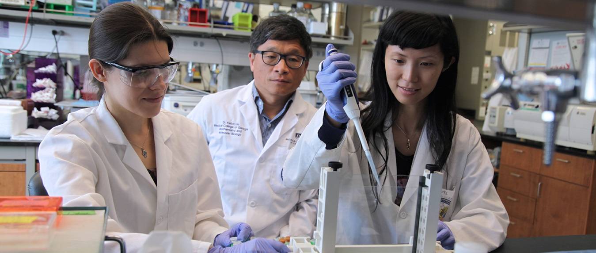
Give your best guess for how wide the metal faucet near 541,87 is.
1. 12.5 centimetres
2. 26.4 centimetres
1
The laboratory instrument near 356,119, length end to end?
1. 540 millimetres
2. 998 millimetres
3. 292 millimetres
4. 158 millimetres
3
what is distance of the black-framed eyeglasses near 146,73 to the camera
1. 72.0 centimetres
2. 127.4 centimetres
2
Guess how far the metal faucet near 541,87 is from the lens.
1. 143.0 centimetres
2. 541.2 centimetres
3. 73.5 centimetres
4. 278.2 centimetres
3
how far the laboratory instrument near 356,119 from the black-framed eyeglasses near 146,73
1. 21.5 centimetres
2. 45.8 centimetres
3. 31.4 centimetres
2
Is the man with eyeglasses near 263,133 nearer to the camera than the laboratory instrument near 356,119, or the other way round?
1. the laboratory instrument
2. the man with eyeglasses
1
